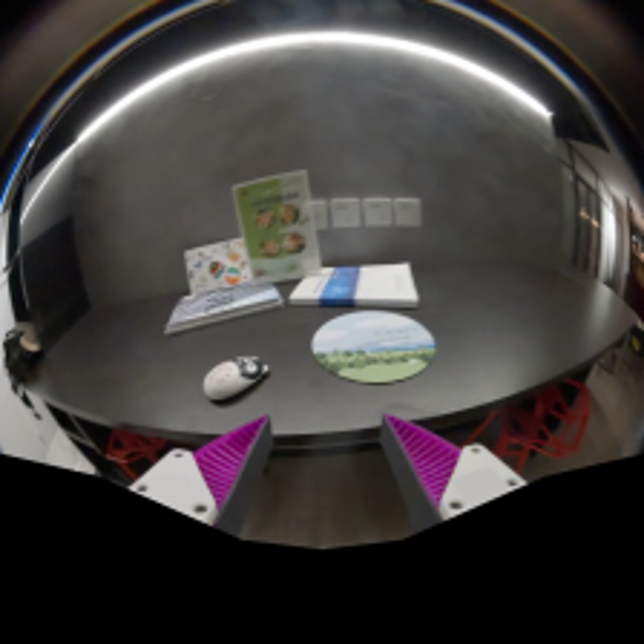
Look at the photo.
Please identify which of pixel 378,297 and pixel 366,162 is nearest the camera. Reply in plain English.
=> Of pixel 378,297 and pixel 366,162, nearest the camera position is pixel 378,297.
How far is pixel 199,133 from where the picture was taken? Use cm. Round it. Reply in plain English.
=> The camera sees pixel 199,133 at a depth of 56cm.
i need the depth for pixel 378,432
Use cm. Round it. Reply in plain English.
=> In this image, the depth of pixel 378,432 is roughly 28cm.
From the camera, how far is pixel 234,214? Use cm. Round it. Reply in plain English.
=> Pixel 234,214 is at a depth of 71cm.
What's the range from the camera to pixel 372,222? Use cm. Round it. Reply in plain English.
=> The distance from the camera to pixel 372,222 is 74cm.
